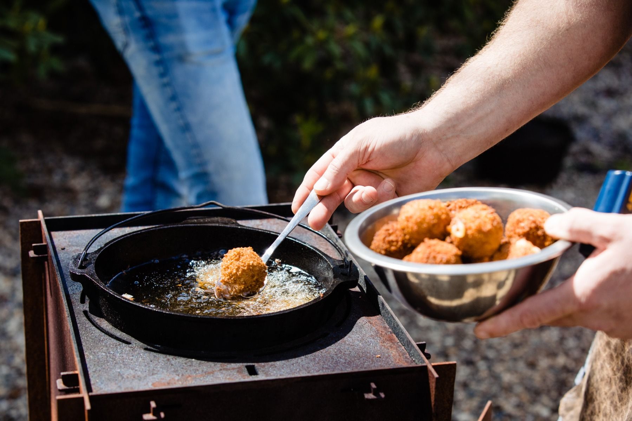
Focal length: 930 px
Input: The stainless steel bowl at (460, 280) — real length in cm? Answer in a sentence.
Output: I make the stainless steel bowl at (460, 280) about 19.4 centimeters.
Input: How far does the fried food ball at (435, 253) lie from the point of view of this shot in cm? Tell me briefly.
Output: 90.9 centimeters from the camera.
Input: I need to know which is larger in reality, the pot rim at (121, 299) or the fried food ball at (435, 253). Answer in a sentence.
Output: my pick is the pot rim
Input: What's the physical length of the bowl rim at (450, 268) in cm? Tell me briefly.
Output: 21.1 centimeters.
